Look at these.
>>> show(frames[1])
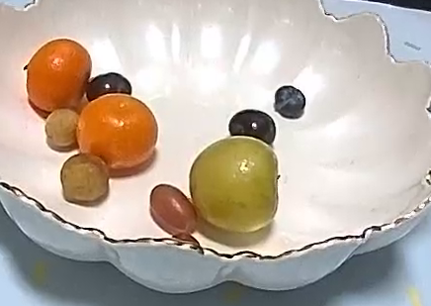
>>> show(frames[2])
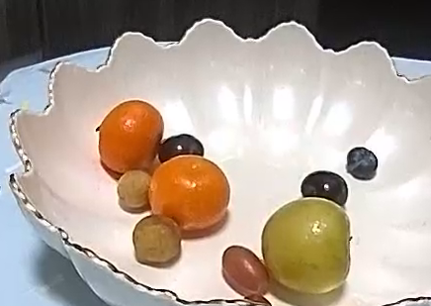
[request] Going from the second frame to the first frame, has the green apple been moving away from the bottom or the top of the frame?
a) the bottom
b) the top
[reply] a
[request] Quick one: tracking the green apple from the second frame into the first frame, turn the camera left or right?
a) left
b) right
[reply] a
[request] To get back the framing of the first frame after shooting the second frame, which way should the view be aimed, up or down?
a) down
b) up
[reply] a
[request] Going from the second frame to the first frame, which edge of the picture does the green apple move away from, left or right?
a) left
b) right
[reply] b
